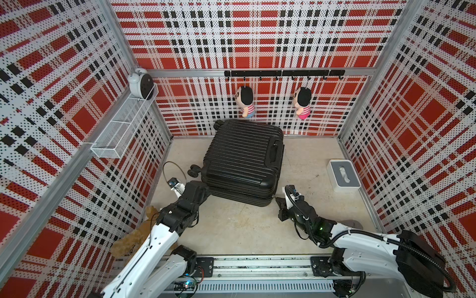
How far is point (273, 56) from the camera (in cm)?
87.4
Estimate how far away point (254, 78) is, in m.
0.965
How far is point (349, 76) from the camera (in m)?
0.954
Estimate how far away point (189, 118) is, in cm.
117.3
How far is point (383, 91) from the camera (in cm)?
90.1
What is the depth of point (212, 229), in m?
0.861
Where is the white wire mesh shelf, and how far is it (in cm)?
(115, 139), 70.5 cm
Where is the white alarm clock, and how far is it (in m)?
(141, 83), 0.794 m
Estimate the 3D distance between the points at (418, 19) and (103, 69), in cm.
125.8
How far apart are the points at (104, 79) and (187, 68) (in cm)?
35.5
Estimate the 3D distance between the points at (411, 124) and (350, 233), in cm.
54.7
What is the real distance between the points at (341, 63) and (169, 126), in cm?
106.3
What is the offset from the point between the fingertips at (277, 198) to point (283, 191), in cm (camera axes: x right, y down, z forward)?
1.7, -5.0, -7.6
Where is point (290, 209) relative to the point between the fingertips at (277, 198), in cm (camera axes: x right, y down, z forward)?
3.6, 1.8, -10.5
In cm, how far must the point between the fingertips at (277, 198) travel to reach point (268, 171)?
13.1
